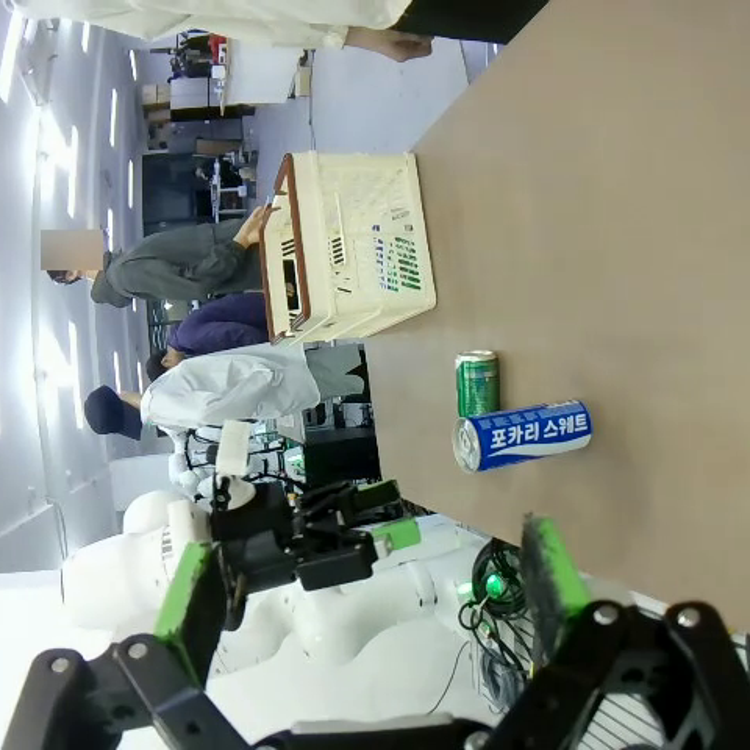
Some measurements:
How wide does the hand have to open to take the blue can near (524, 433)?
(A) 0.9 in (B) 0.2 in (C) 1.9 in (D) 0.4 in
(C)
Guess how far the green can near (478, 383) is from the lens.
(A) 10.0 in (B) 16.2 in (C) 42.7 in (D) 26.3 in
(D)
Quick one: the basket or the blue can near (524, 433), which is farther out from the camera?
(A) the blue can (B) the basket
(B)
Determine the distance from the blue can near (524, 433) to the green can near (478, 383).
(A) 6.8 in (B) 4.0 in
(A)
